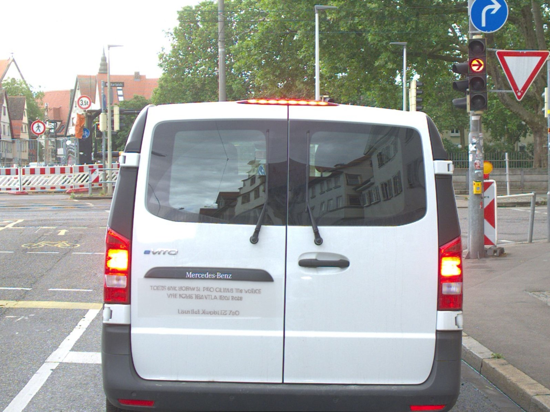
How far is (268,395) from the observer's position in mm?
5684

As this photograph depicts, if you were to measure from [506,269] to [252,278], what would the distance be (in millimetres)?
11273

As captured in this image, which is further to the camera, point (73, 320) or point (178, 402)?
point (73, 320)

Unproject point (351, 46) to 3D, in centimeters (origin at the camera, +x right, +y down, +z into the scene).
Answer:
(292, -602, 4478)

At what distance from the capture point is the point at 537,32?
48246 millimetres

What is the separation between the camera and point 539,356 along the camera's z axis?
9213 mm

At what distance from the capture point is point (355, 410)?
5.64 m

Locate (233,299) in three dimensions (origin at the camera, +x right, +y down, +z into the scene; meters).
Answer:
(-0.20, 0.45, 5.68)

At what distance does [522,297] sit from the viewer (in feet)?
43.9

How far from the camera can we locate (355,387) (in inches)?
225

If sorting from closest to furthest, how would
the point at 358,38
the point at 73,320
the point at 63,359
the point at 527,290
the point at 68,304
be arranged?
1. the point at 63,359
2. the point at 73,320
3. the point at 68,304
4. the point at 527,290
5. the point at 358,38

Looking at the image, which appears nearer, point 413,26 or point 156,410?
point 156,410

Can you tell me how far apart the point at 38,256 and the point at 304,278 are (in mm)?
12764

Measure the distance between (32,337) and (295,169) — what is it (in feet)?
17.8

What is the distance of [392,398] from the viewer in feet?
18.9

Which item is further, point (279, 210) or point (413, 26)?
point (413, 26)

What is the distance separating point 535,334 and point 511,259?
305 inches

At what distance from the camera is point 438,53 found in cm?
4938

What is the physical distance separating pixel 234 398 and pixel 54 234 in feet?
55.8

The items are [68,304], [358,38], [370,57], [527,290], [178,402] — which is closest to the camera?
[178,402]

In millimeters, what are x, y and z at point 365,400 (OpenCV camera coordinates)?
(435, 932, 5693)

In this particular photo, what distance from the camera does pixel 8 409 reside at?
24.6ft

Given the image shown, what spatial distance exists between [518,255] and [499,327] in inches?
322
